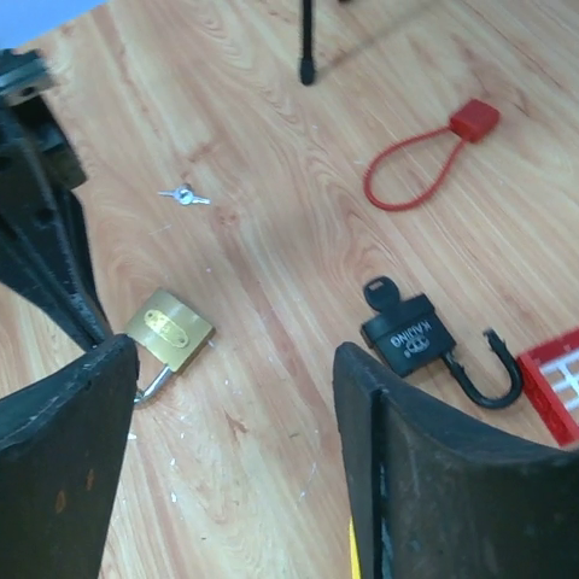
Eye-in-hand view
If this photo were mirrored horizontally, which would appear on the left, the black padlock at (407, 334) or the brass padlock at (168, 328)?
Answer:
the black padlock
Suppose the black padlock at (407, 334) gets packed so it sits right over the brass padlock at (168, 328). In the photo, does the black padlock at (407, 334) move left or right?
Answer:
left
